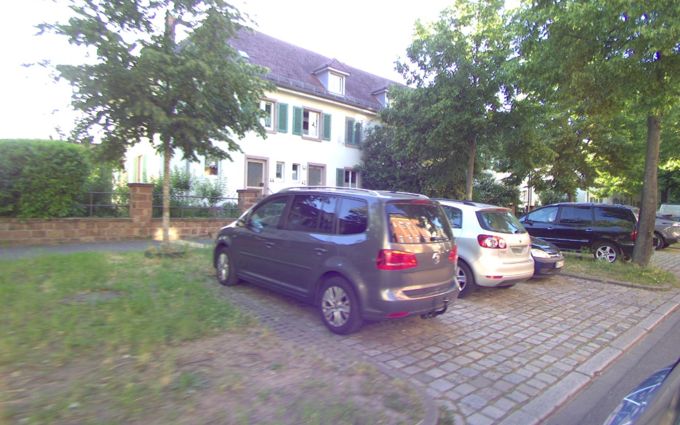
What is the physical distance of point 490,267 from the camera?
19.9 feet

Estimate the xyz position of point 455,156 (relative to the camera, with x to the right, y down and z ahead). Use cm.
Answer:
(488, -229, 1618)

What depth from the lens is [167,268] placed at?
6530 millimetres

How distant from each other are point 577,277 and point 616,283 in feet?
2.41

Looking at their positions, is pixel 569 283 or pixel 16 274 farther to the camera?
pixel 569 283

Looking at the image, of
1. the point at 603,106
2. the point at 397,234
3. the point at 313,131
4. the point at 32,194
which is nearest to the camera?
the point at 397,234

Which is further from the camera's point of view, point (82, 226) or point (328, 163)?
point (328, 163)

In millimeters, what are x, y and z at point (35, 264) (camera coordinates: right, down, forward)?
(-5142, 841, 6287)

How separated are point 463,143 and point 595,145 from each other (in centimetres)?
925

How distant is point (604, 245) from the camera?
11375mm

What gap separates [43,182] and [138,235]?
247 cm

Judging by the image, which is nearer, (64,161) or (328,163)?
(64,161)

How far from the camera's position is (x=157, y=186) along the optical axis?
11734mm

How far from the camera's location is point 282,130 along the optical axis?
1820 centimetres

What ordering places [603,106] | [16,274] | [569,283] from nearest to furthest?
[16,274], [569,283], [603,106]

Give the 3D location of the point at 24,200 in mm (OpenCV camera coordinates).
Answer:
(-7661, -275, 9032)

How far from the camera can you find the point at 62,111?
6.15 meters

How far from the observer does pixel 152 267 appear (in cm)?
663

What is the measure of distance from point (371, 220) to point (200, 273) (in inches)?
149

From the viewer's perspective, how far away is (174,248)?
7.90 m

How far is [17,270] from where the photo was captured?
5.93 meters

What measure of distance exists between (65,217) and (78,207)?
48 centimetres

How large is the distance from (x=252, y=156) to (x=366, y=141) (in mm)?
6760
